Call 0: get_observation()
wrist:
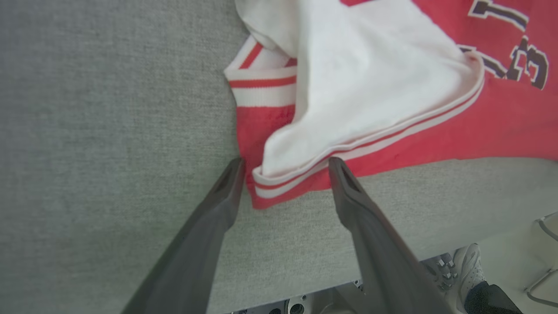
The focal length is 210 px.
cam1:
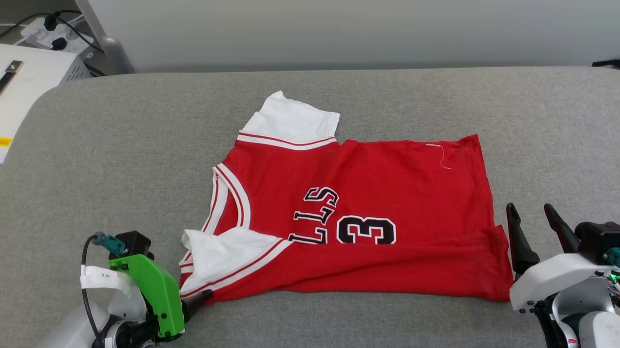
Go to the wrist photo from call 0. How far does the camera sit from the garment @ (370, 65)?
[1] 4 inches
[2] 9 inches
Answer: [1] 4 inches
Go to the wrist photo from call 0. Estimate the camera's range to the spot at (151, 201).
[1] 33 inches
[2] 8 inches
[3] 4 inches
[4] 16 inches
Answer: [3] 4 inches
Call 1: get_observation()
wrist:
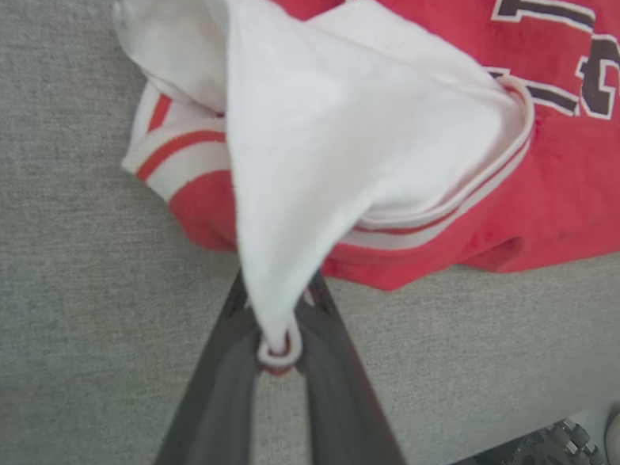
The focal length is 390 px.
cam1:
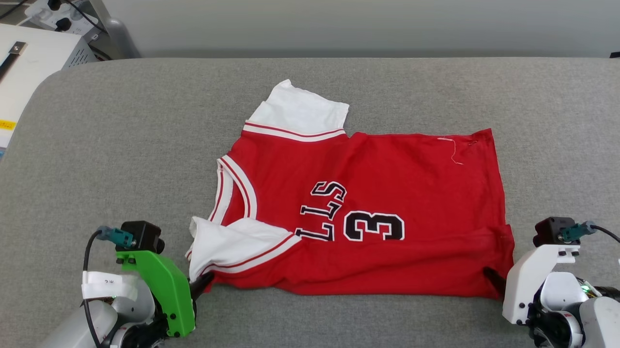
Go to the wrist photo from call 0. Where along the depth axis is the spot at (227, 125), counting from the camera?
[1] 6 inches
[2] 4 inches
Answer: [2] 4 inches
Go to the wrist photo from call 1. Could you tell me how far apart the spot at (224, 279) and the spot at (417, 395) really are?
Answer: 4 inches.
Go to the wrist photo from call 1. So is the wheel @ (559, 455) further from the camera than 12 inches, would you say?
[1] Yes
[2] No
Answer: [1] Yes
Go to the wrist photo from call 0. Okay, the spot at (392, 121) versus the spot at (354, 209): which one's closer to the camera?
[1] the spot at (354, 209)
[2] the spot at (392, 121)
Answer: [1] the spot at (354, 209)
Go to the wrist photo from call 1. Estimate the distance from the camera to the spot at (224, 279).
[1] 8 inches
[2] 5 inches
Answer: [2] 5 inches
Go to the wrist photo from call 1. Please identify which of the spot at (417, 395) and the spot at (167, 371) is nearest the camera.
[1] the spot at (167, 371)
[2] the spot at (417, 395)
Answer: [1] the spot at (167, 371)
